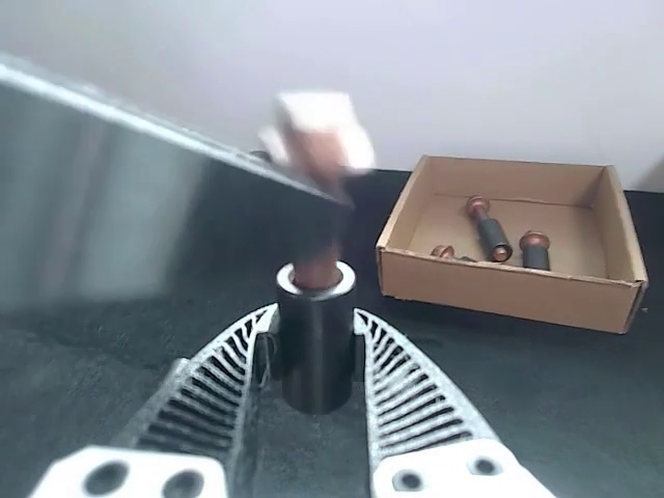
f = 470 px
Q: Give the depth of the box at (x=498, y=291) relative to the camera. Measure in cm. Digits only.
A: 28.7
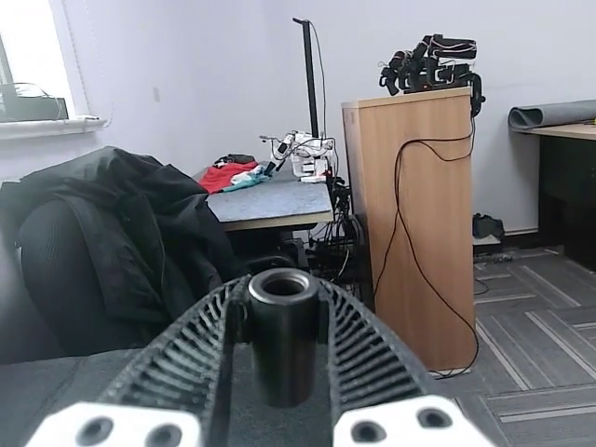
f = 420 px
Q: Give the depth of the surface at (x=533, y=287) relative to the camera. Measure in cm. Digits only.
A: 175.4
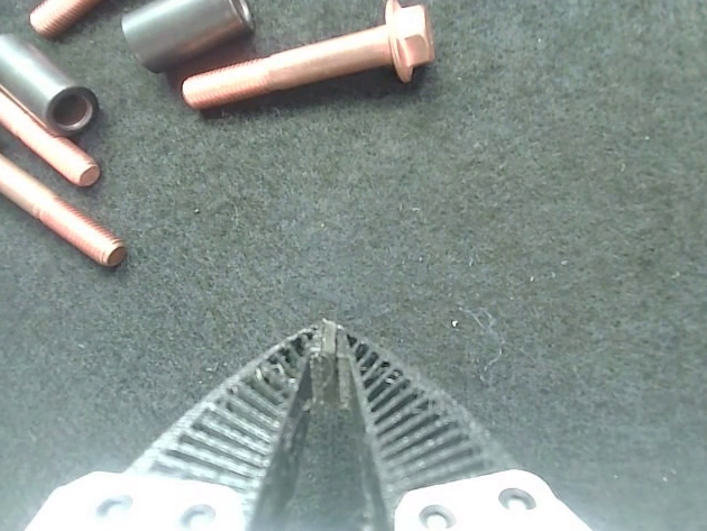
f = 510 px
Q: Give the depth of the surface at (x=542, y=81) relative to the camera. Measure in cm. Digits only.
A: 14.0
